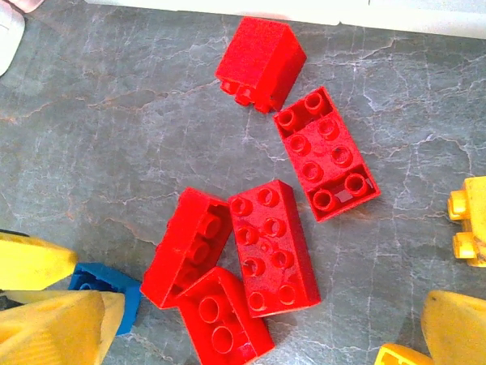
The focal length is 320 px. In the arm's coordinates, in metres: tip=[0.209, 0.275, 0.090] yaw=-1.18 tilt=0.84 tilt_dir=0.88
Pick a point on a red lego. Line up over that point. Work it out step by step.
Red lego: pixel (263, 59)
Going straight down, the gripper lands at: (333, 292)
Offset right in the picture ≈ -0.021 m
Offset up in the picture ≈ 0.119 m
Picture right, in the arm's axes = (cos(yaw), sin(yaw)) = (cos(-1.18), sin(-1.18)) = (0.381, -0.925)
Picture up, in the arm's axes = (-sin(yaw), cos(yaw)) = (0.925, 0.381)
Move = offset right × picture right + offset up × picture up = -0.021 × (0.381, -0.925) + 0.119 × (0.925, 0.381) = (0.102, 0.065) m
Target = tip + move = (0.209, 0.275) + (0.102, 0.065) = (0.311, 0.340) m
Distance to move = √(0.102² + 0.065²) = 0.121 m
Lined up already (within 0.02 m)? 0.121 ≥ 0.02, so no
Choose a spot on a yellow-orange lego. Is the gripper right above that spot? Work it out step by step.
Yellow-orange lego: pixel (484, 206)
Going straight down, the gripper lands at: (333, 292)
Offset right in the picture ≈ 0.064 m
Offset up in the picture ≈ 0.032 m
Picture right, in the arm's axes = (cos(yaw), sin(yaw)) = (cos(-1.18), sin(-1.18)) = (0.381, -0.925)
Picture up, in the arm's axes = (-sin(yaw), cos(yaw)) = (0.925, 0.381)
Move = offset right × picture right + offset up × picture up = 0.064 × (0.381, -0.925) + 0.032 × (0.925, 0.381) = (0.054, -0.047) m
Target = tip + move = (0.209, 0.275) + (0.054, -0.047) = (0.263, 0.228) m
Distance to move = √(0.054² + (-0.047)²) = 0.072 m
Lined up (within 0.02 m)? 0.072 ≥ 0.02, so no
